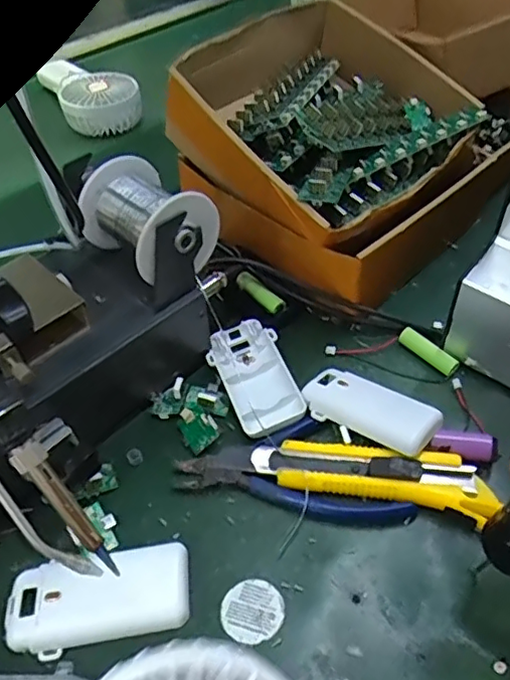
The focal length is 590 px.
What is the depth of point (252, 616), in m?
0.323
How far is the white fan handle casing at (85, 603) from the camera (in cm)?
32.2
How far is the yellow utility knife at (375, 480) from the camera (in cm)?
37.5
